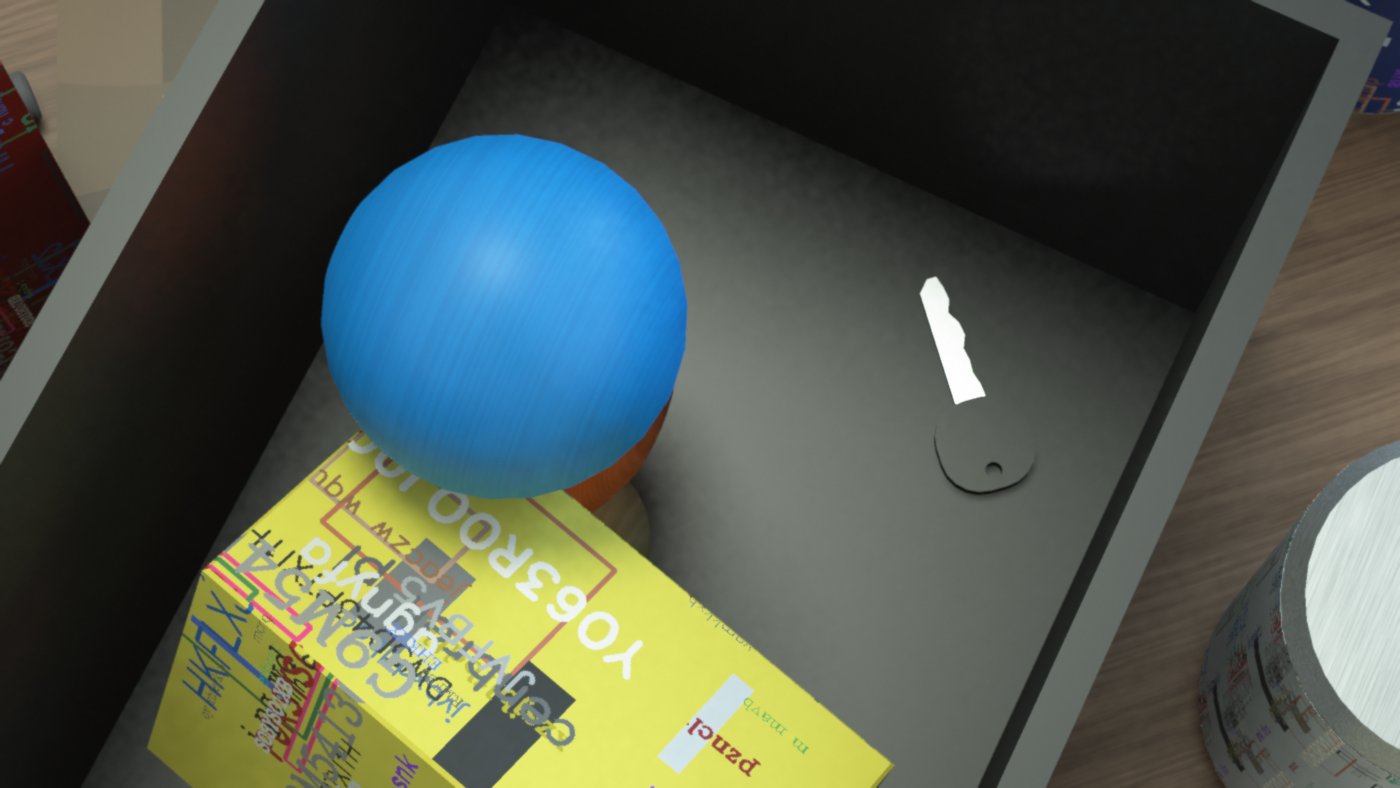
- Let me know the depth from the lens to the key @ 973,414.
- 719 mm
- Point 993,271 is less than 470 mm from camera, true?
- no
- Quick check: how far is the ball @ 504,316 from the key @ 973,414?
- 208 mm
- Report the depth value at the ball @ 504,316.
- 537 mm
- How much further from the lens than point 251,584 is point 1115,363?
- 162 mm
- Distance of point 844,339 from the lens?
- 727 mm
